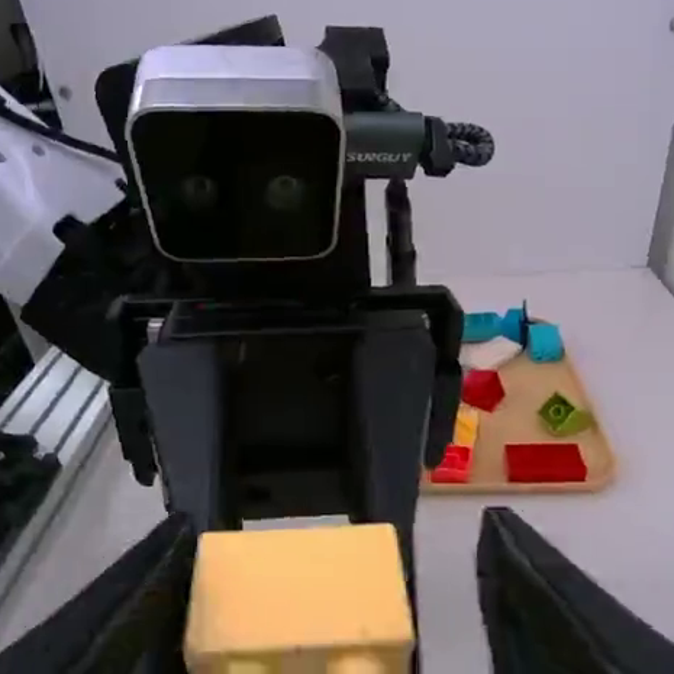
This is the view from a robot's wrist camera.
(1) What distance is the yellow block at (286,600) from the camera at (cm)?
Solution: 8.0 cm.
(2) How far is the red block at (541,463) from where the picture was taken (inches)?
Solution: 19.3 in.
